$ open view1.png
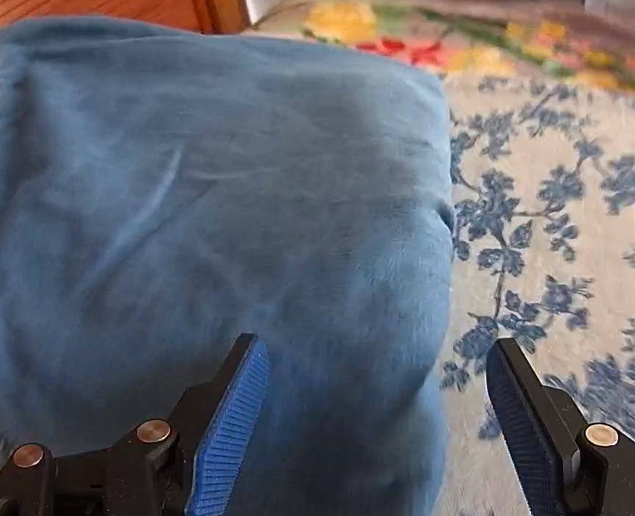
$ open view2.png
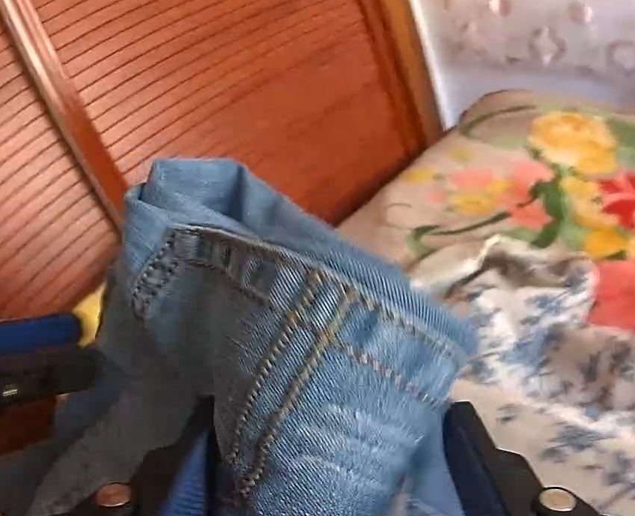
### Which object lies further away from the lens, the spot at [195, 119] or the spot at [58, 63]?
the spot at [195, 119]

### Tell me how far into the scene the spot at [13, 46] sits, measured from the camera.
51.6 cm

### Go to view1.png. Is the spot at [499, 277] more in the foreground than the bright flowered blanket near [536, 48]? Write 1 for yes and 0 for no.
1

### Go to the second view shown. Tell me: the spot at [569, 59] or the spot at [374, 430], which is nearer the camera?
the spot at [374, 430]

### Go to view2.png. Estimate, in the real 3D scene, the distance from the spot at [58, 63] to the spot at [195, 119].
25.1 cm

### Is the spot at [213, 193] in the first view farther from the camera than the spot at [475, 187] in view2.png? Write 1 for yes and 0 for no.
0

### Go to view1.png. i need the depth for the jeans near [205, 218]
16.2 cm

